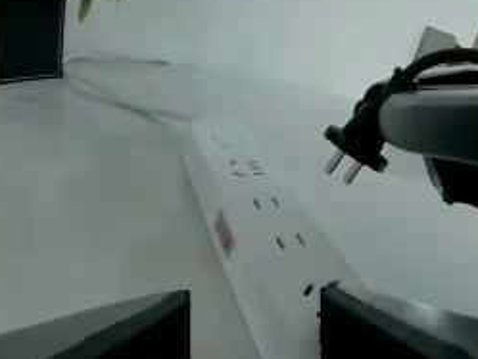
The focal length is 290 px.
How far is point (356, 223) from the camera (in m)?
0.244
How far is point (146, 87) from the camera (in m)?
0.375
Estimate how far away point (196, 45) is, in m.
0.518
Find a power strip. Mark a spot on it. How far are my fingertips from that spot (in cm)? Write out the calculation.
Where the fingertips would meet: at (272, 286), depth ≈ 11.0 cm
Power strip: at (263, 239), depth ≈ 14.8 cm
Forward = object depth - fingertip depth = 14.8 - 11.0 = 3.8 cm
Right of the fingertips ≈ -0.2 cm
Down from the fingertips ≈ -0.9 cm
Distance = sqrt(forward^2 + right^2 + down^2) = sqrt(3.8^2 + (-0.2)^2 + (-0.9)^2) = 3.9 cm
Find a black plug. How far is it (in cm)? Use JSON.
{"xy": [358, 144], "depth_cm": 13.5}
